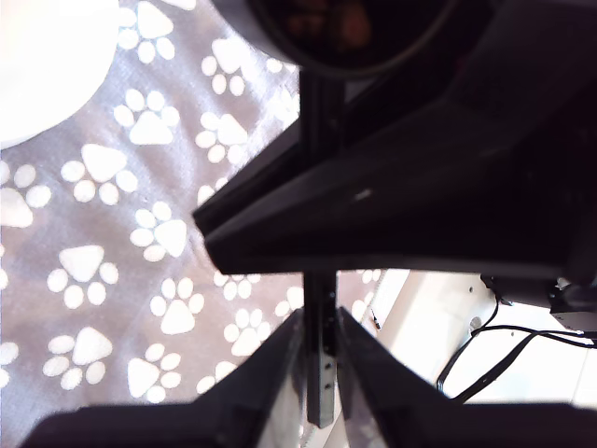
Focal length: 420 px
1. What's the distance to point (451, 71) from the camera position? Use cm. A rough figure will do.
About 10 centimeters
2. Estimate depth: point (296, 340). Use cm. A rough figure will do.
About 11 centimeters
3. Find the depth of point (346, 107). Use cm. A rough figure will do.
About 9 centimeters
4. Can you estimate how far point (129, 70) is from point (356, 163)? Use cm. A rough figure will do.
About 19 centimeters
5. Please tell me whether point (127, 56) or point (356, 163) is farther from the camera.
Point (127, 56)
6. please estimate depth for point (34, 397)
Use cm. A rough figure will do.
About 21 centimeters
